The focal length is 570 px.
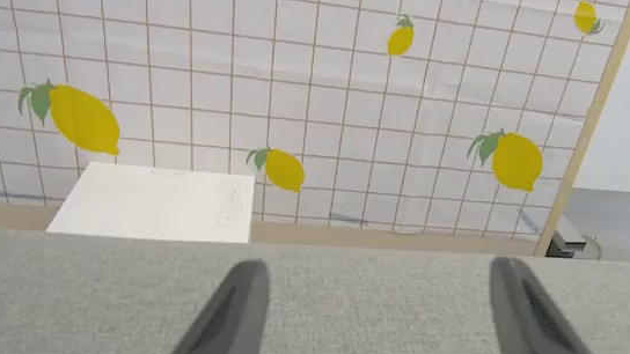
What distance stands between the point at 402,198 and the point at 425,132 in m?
0.109

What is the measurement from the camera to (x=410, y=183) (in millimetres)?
840

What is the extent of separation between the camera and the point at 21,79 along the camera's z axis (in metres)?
0.746

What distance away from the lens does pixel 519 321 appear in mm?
99

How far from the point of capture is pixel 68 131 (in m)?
0.781

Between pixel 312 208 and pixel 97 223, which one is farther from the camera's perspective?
pixel 312 208

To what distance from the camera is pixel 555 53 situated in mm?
755

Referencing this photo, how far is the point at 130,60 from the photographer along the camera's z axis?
740 millimetres

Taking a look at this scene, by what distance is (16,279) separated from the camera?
10.43 inches

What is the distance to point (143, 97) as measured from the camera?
76.5 centimetres

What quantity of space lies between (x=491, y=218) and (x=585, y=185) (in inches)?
12.11

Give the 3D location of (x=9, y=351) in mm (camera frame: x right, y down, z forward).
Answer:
(-118, 68, 221)

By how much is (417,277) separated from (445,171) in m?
0.562

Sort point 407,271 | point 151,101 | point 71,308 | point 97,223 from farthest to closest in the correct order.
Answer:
1. point 151,101
2. point 97,223
3. point 407,271
4. point 71,308

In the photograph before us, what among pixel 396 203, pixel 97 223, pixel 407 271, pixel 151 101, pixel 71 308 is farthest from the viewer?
pixel 396 203

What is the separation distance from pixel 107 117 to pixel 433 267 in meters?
0.593

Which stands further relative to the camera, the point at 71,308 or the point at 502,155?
the point at 502,155

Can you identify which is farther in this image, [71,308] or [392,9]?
[392,9]

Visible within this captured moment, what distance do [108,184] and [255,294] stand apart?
710 millimetres

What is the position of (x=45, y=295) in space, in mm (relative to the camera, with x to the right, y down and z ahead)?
(-119, 52, 255)

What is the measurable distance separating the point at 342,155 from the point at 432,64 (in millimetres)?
175

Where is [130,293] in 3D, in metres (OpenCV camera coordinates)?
(-0.084, 0.053, 0.260)

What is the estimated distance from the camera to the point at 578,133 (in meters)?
0.812
